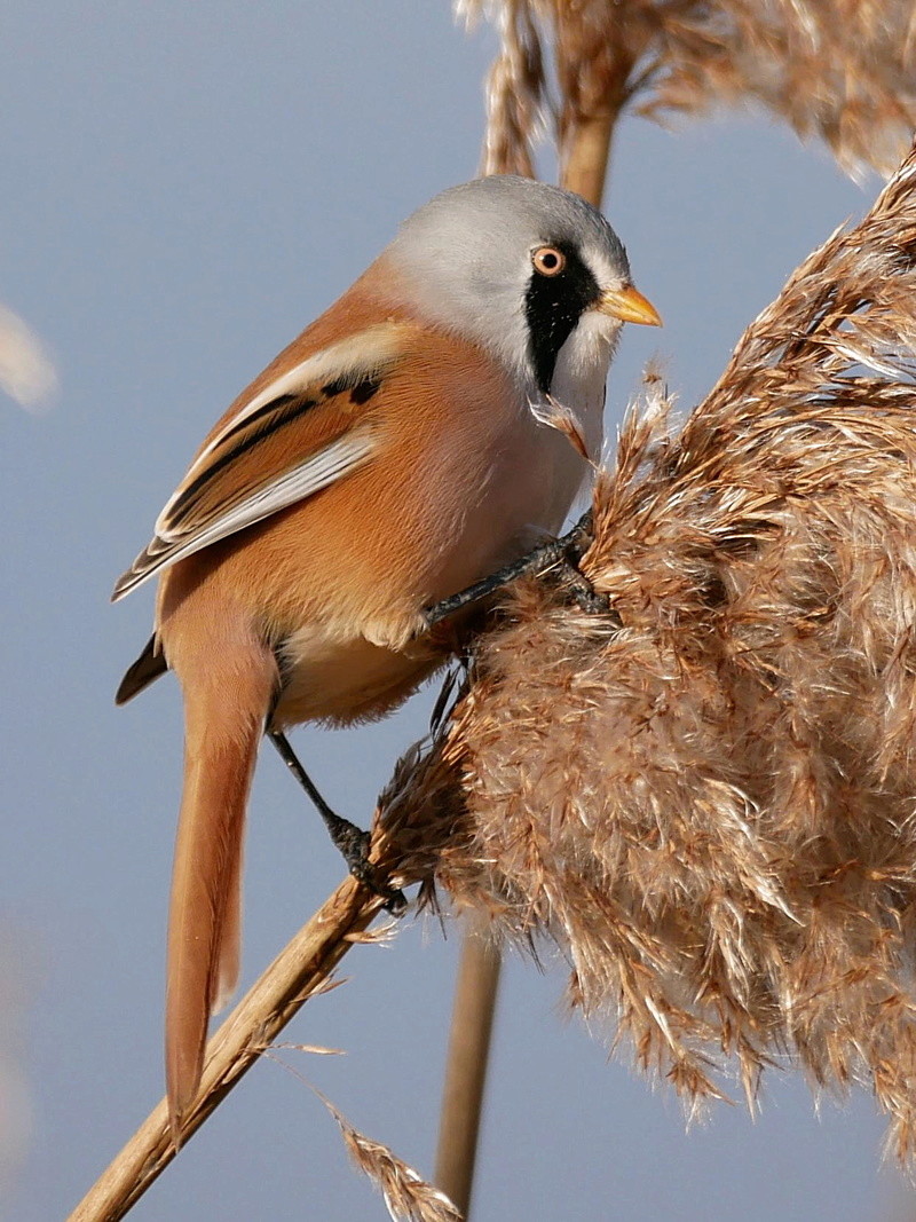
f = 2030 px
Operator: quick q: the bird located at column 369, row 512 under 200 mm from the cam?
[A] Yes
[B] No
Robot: B
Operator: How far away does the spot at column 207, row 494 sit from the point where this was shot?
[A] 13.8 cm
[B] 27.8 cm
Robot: B
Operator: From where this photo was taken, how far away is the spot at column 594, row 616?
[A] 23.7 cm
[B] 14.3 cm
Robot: A
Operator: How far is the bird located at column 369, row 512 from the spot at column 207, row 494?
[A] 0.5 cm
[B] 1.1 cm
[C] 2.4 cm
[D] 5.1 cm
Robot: C
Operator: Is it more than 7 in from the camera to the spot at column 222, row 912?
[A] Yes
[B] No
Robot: A
